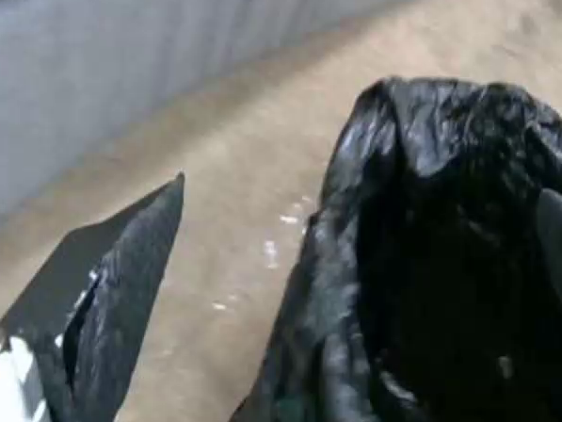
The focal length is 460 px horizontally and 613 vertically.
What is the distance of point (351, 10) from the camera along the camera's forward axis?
28.12 inches

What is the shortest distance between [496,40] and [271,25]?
475 mm

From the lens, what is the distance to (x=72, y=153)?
0.47 metres

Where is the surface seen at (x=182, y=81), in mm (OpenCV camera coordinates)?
(-112, -112, 539)

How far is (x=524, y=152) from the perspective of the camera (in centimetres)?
29.1

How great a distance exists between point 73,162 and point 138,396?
18.8 cm

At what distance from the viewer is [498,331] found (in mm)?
345

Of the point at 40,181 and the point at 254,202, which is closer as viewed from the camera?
the point at 40,181

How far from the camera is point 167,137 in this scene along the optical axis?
0.54 metres

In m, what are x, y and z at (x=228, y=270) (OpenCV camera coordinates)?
(-0.054, 0.047, 0.491)

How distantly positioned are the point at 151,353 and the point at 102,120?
7.18 inches

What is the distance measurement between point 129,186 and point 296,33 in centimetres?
29.2

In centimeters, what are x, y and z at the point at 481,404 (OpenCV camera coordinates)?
(16.4, 11.8, 36.0)

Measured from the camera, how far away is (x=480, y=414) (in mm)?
361

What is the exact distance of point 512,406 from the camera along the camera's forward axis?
1.125 feet

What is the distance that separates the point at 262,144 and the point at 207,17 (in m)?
0.13

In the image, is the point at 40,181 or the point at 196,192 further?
the point at 196,192

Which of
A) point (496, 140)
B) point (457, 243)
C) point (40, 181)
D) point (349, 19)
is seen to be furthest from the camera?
point (349, 19)

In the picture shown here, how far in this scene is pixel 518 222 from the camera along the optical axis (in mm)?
310

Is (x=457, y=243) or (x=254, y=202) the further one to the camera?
(x=254, y=202)

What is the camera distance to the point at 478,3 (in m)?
0.86

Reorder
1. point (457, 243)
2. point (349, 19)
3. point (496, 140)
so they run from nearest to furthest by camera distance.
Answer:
point (496, 140)
point (457, 243)
point (349, 19)

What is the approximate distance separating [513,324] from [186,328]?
0.29m
